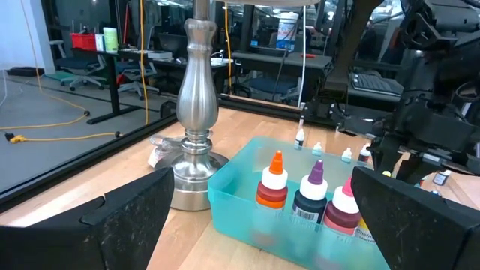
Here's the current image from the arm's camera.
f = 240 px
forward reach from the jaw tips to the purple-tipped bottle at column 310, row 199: 5.2 in.
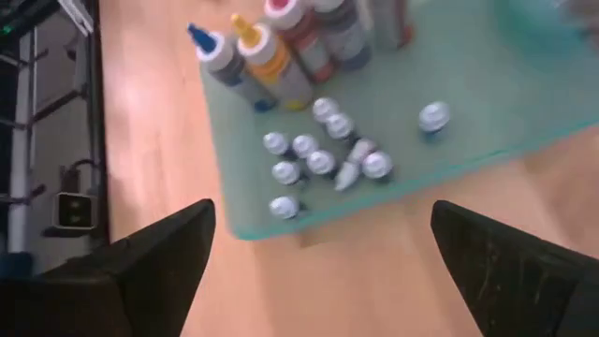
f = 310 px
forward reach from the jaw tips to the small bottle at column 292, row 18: 6.1 in.
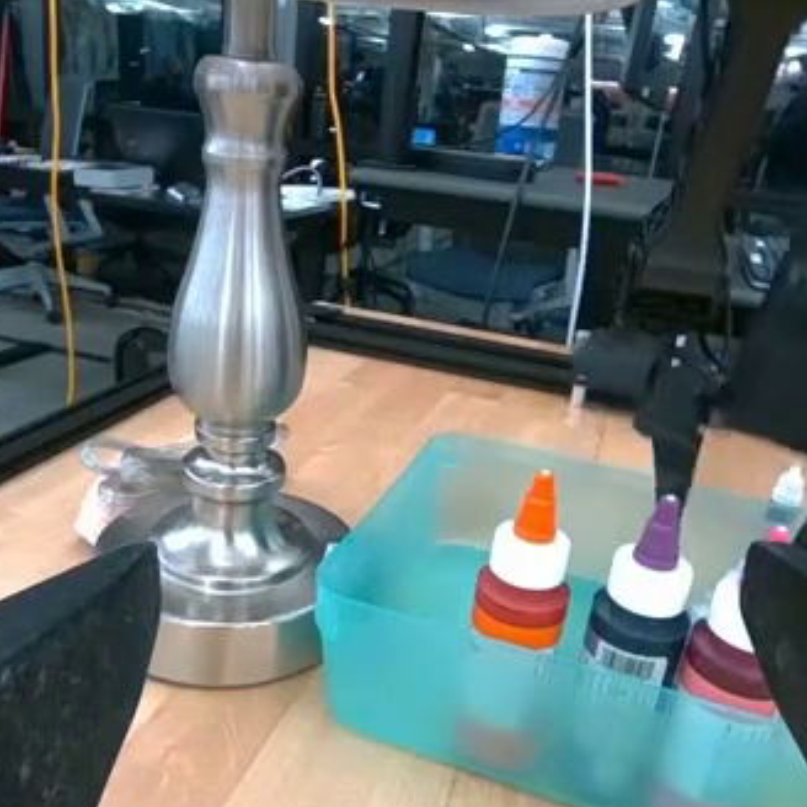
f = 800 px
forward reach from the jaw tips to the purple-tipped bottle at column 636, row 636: 5.8 in.
